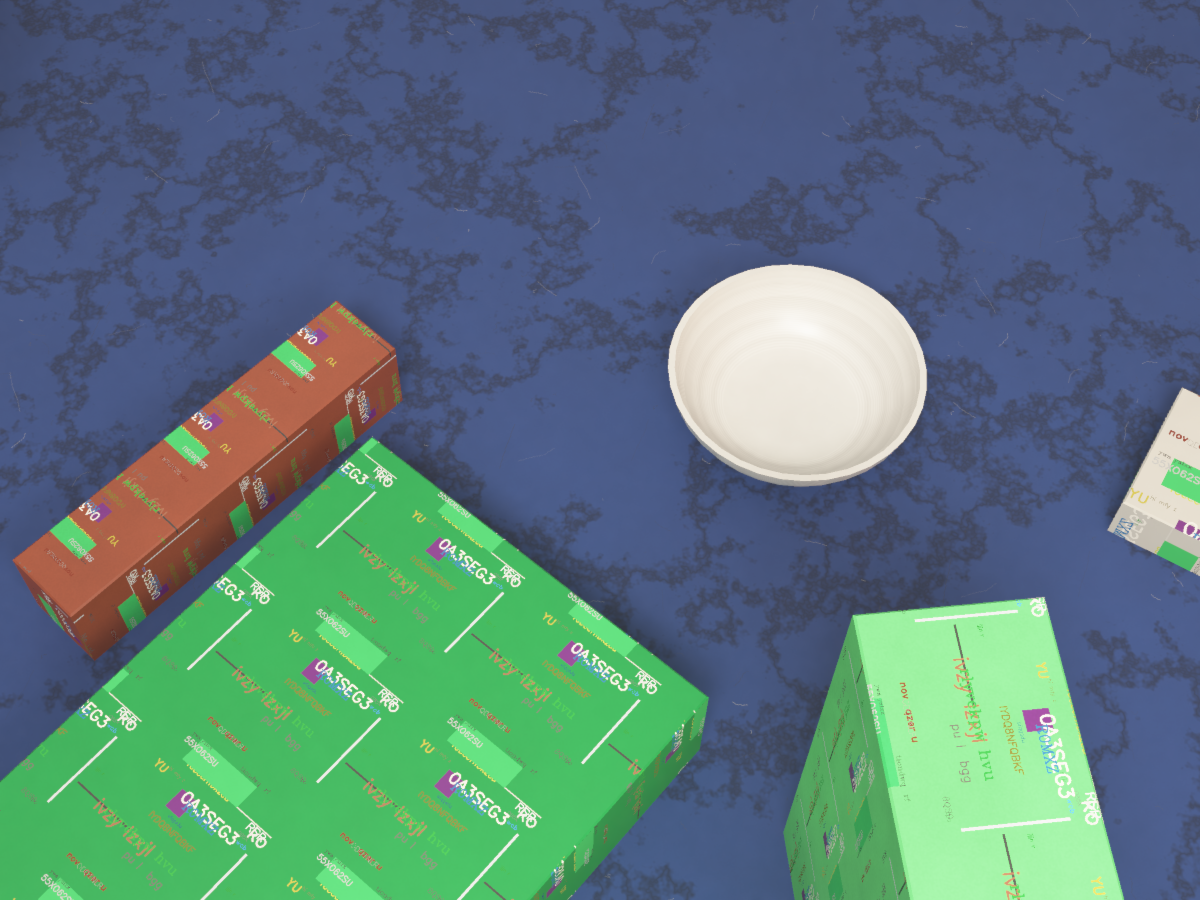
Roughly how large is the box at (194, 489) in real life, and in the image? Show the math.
Real size ≈ 18.6 cm
Endpoints: (48, 614), (378, 335)
Apparent size = √((378 - 48)² + (614 - 335)²) = 432 px
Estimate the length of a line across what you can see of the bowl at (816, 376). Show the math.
Real size ≈ 11.6 cm
Endpoints: (669, 376), (926, 376)
Apparent size = 926 - 669 = 257 px
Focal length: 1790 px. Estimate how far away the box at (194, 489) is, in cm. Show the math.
Depth = focal length × real size / apparent size = 1790 × 18.6 / 432 = 77.1 cm
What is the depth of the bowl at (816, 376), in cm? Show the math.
Depth = focal length × real size / apparent size = 1790 × 11.6 / 257 = 80.8 cm
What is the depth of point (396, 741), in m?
0.689
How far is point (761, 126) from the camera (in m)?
0.926
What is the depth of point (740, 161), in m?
0.914
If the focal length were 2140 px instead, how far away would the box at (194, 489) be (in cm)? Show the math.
Depth = focal length × real size / apparent size = 2140 × 18.6 / 432 = 92.1 cm
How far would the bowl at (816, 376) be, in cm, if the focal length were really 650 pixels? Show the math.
Depth = focal length × real size / apparent size = 650 × 11.6 / 257 = 29.3 cm
